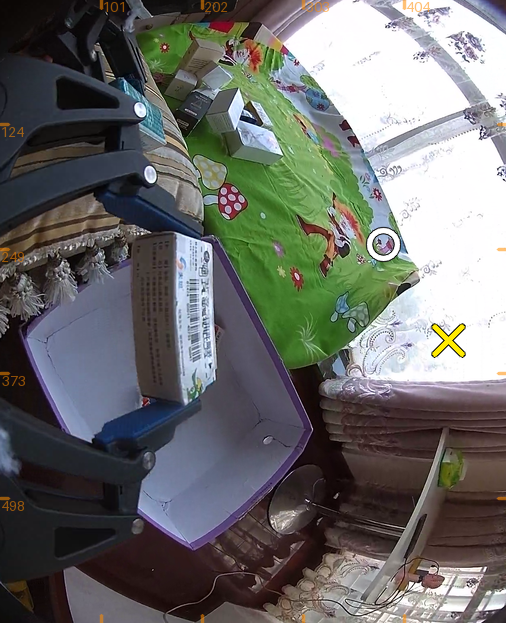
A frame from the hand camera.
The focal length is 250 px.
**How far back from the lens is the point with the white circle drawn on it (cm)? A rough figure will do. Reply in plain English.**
I'd estimate 61 centimetres.

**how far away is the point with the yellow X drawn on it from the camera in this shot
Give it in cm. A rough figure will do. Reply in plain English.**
69 centimetres from the camera.

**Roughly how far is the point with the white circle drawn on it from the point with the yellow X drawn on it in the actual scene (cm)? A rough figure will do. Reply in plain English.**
Straight line: 46 centimetres.

